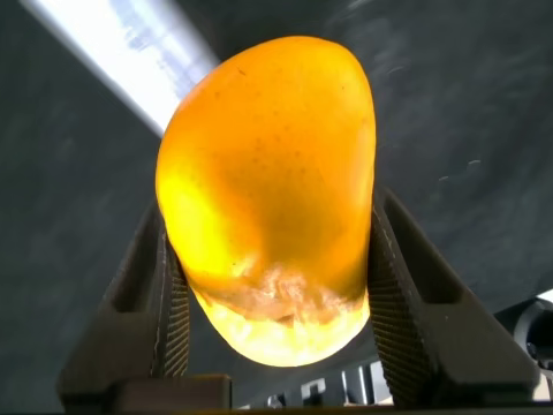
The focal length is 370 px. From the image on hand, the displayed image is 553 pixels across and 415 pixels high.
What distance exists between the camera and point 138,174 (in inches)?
7.46

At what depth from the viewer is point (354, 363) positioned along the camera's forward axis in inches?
16.38

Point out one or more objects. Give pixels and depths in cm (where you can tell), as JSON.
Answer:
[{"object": "white clear-topped case", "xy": [125, 46]}, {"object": "yellow mango", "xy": [267, 196], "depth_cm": 7.6}]

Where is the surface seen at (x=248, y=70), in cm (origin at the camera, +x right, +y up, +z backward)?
(-0.6, 2.7, -7.3)

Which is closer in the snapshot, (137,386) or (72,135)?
(137,386)

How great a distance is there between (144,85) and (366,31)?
0.123 m

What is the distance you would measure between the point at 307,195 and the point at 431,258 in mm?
33

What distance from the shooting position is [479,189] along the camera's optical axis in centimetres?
33.5

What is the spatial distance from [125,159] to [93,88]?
38mm

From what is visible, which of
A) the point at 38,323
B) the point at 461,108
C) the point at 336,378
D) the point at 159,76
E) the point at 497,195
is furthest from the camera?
the point at 336,378

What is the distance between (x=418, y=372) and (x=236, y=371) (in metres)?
0.286

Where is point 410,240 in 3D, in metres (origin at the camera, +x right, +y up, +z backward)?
(0.032, -0.008, -0.093)

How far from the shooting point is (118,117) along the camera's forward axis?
0.170m

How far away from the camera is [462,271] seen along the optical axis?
1.320 feet

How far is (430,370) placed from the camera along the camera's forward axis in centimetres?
6.6

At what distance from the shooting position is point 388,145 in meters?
0.259

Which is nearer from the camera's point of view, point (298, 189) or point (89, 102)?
point (298, 189)

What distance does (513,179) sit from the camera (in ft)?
1.142
